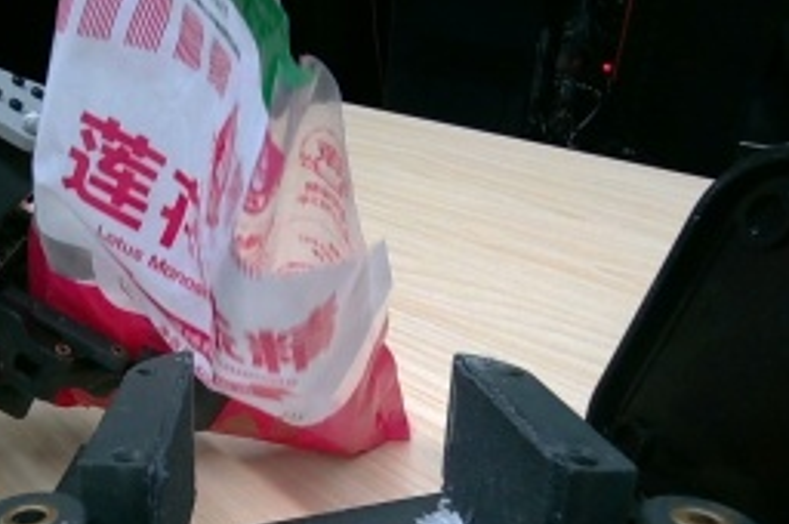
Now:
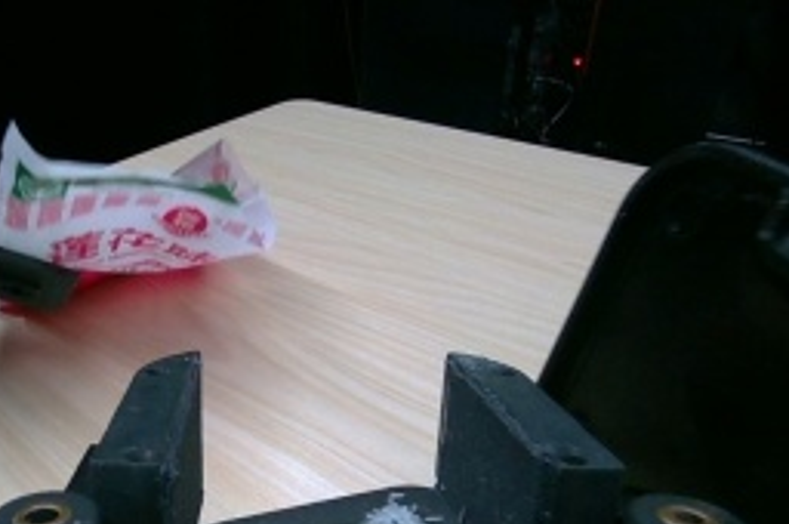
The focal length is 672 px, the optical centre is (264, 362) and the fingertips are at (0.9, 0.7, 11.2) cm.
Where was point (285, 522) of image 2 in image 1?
out of view
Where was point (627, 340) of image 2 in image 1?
[697, 349]
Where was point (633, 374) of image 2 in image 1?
[703, 384]
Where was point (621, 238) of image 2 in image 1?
[693, 243]
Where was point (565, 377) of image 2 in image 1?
[623, 389]
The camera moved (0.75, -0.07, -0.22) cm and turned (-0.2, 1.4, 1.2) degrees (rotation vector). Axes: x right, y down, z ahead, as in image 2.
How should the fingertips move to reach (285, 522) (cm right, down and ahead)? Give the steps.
Same point in image 1: out of view, so can't triangulate
Depth ≈ 15.2 cm
Right of the camera = (x - centre x) * depth / focal length = (285 - 264) * 15.2 / 672 = 0.5 cm
Down from the camera = (y - centre y) * depth / focal length = (522 - 362) * 15.2 / 672 = 3.6 cm
Offset = (right, down, depth) - fingertips = (0.5, 3.6, 15.2) - (0.9, 0.7, 11.2) = (-0.4, 2.9, 4.0) cm
Would the fingertips close on that exact spot? no
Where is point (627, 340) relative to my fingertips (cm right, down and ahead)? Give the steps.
Same point in image 1: (697, 349)
Lens distortion: small
Without the rotation = (697, 349) rotated by (0.2, -1.4, -1.2) degrees = (674, 338)
Disparity in x = 674 - 627 = 47 px
Pixels from centre = 674 - 264 = 410 px
Depth = (focal length * move right - pixels from centre * move ahead) / disparity = (672 * 0.75 - 410 * (-0.22)) / 47 = (504 - (-90.2)) / 47 = 594.2 / 47 = 12.6 cm
Right of the camera = (x - centre x) * depth / focal length = (627 - 264) * 12.6 / 672 = 6.8 cm
Down from the camera = (y - centre y) * depth / focal length = (340 - 362) * 12.6 / 672 = -0.4 cm
Offset = (right, down, depth) - fingertips = (6.8, -0.4, 12.6) - (0.9, 0.7, 11.2) = (5.9, -1.1, 1.4) cm
Would the fingertips close on that exact spot? no
